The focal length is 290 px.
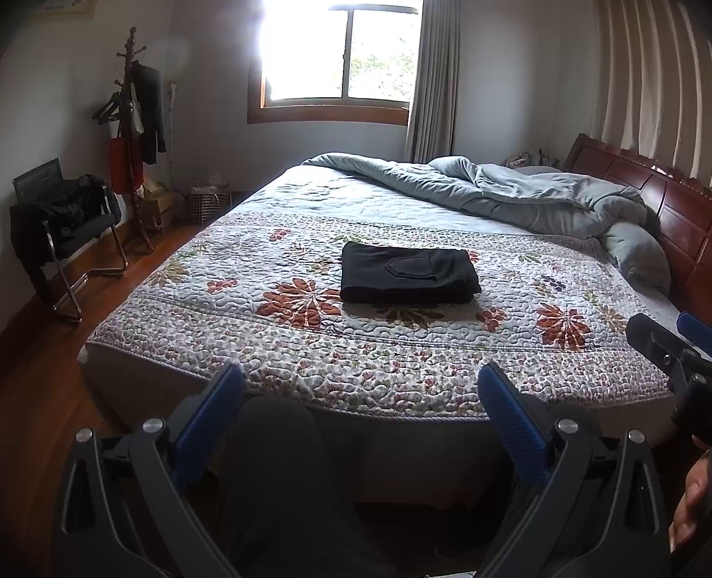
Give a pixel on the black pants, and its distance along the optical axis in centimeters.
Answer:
(408,273), 66.6 centimeters

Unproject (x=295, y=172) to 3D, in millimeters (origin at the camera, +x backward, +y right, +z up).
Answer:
(-1623, -371, 706)

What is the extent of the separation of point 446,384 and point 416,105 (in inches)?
83.46

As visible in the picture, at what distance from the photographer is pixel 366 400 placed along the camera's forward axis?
0.43 meters

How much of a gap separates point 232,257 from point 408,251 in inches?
19.05

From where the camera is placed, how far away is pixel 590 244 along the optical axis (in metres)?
0.88

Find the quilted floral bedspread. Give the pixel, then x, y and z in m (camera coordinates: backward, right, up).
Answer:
(405, 360), at (-0.506, 0.090, -0.129)

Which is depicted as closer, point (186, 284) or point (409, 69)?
point (186, 284)

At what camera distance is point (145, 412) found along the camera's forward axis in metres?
0.48

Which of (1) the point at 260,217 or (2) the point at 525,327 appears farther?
(1) the point at 260,217

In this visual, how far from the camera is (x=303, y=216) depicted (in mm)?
1046

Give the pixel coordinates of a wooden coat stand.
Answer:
(127, 115)

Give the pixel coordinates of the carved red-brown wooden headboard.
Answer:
(686,214)

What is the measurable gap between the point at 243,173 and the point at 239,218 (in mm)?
1722

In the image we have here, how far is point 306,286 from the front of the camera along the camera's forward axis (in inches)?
25.99

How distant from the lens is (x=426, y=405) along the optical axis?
0.43 meters

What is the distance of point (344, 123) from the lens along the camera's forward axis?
210.3 centimetres

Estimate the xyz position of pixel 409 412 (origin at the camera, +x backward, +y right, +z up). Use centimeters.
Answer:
(-42.1, 8.5, -19.6)

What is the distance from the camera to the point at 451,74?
166.7cm

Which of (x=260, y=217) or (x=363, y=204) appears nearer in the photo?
(x=260, y=217)

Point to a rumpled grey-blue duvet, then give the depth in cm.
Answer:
(522, 195), 105.8 cm

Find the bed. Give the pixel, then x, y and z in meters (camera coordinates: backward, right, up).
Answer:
[124,355], at (-0.439, -0.475, -0.135)

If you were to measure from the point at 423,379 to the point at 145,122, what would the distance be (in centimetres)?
231.4
